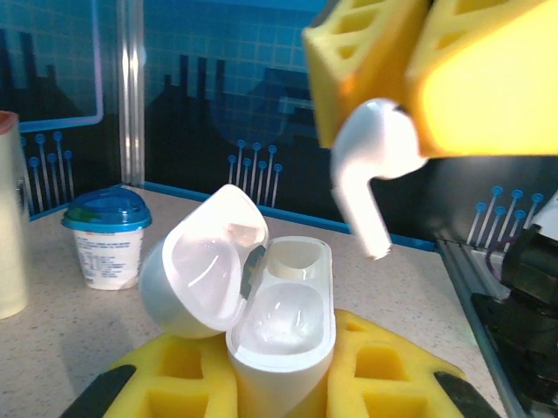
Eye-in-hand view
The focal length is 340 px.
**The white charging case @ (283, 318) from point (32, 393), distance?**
about 33.6 cm

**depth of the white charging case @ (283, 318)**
about 6.7 cm

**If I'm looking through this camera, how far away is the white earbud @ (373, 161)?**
about 6.5 cm

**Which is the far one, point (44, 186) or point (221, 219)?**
point (44, 186)

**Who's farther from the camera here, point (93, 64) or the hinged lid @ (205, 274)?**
point (93, 64)

